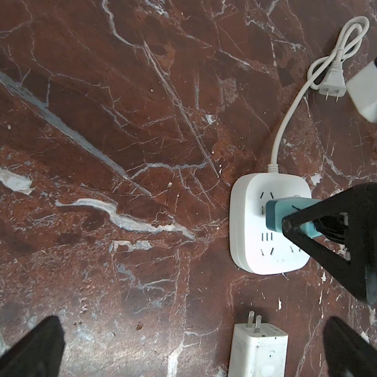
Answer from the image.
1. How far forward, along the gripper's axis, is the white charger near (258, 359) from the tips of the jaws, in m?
0.093
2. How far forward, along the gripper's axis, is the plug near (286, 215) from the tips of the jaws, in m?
0.130
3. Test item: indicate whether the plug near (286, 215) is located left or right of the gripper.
right
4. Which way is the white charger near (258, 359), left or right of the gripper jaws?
right
